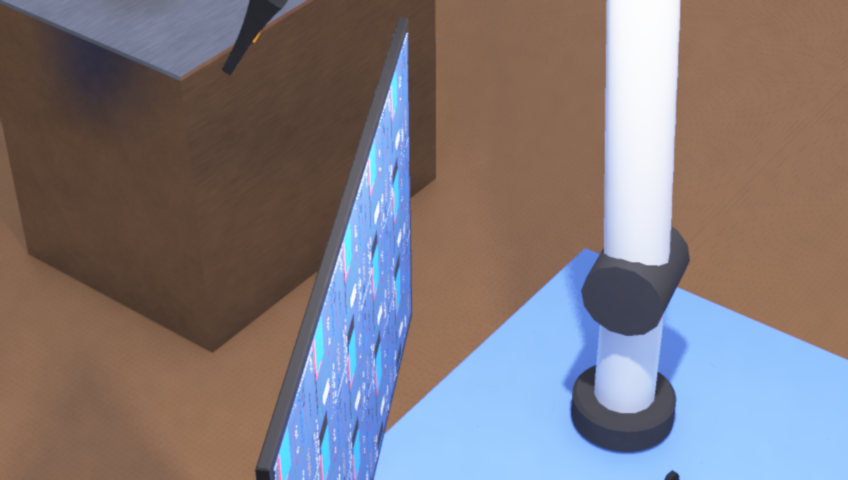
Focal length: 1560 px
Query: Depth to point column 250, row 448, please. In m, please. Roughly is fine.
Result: 2.4 m.
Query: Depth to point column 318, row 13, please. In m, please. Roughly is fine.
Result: 2.5 m.
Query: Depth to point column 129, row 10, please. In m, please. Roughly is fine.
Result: 2.4 m.
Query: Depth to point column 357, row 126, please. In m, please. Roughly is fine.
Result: 2.7 m.
